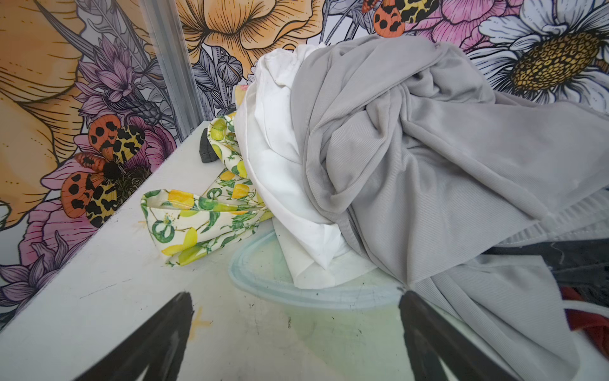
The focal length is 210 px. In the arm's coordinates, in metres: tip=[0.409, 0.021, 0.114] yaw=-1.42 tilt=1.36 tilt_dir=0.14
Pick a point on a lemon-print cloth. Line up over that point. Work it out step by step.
Lemon-print cloth: pixel (184, 227)
Spot straight below the gripper: (292, 372)
Gap right in the picture ≈ -0.087 m
Gap up in the picture ≈ 0.072 m
Picture right, in the arm's axes = (cos(yaw), sin(yaw)) = (cos(-1.42), sin(-1.42)) = (0.150, -0.989)
Picture up, in the arm's axes = (-sin(yaw), cos(yaw)) = (0.989, 0.150)
Move = gap right × picture right + gap up × picture up = -0.087 × (0.150, -0.989) + 0.072 × (0.989, 0.150) = (0.058, 0.097) m
Target = tip + move = (0.409, 0.021) + (0.058, 0.097) = (0.467, 0.118) m
Length of the move = √(0.058² + 0.097²) = 0.113 m
Already lined up (within 0.02 m)? 0.113 ≥ 0.02, so no
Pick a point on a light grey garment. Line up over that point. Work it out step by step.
Light grey garment: pixel (428, 158)
Spot straight below the gripper: (292, 372)
Gap right in the picture ≈ 0.129 m
Gap up in the picture ≈ 0.130 m
Picture right, in the arm's axes = (cos(yaw), sin(yaw)) = (cos(-1.42), sin(-1.42)) = (0.150, -0.989)
Picture up, in the arm's axes = (-sin(yaw), cos(yaw)) = (0.989, 0.150)
Move = gap right × picture right + gap up × picture up = 0.129 × (0.150, -0.989) + 0.130 × (0.989, 0.150) = (0.148, -0.108) m
Target = tip + move = (0.409, 0.021) + (0.148, -0.108) = (0.557, -0.087) m
Length of the move = √(0.148² + (-0.108)²) = 0.183 m
Already lined up (within 0.02 m)? 0.183 ≥ 0.02, so no
